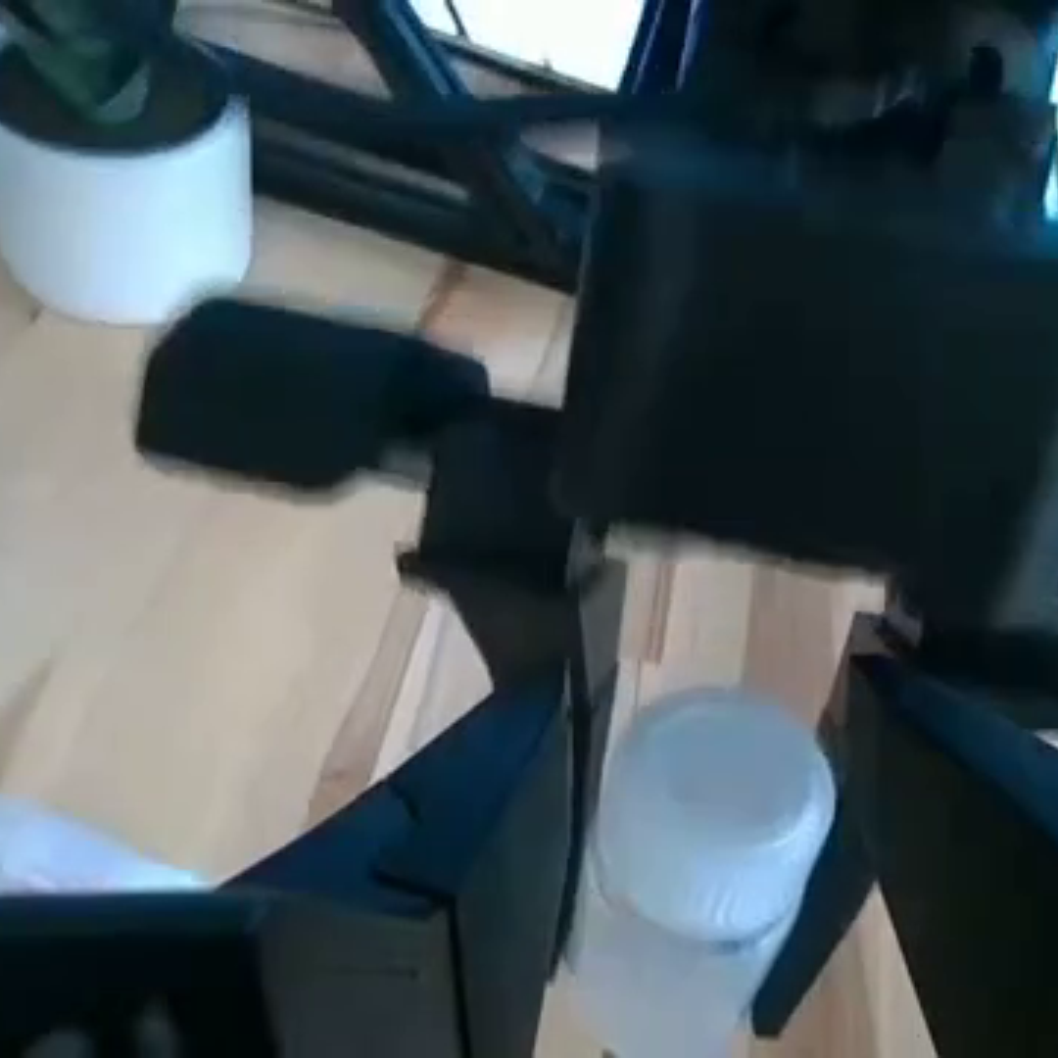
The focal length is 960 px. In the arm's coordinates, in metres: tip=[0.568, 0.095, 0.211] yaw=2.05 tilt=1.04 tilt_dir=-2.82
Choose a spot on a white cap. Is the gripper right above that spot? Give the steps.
White cap: pixel (621, 853)
Where the gripper would land: (726, 694)
Gap right in the image ≈ -0.003 m
Gap up in the image ≈ -0.008 m
Image right, in the arm's axes = (cos(yaw), sin(yaw)) = (cos(2.05), sin(2.05)) = (-0.461, 0.887)
Image up, in the arm's axes = (-sin(yaw), cos(yaw)) = (-0.887, -0.461)
Move = gap right × image right + gap up × image up = -0.003 × (-0.461, 0.887) + (-0.008) × (-0.887, -0.461) = (0.008, 0.001) m
New position = tip + move = (0.568, 0.095) + (0.008, 0.001) = (0.576, 0.096) m
Distance to move = √(0.008² + 0.001²) = 0.008 m
Lined up (within 0.02 m)? 0.008 < 0.02, so yes
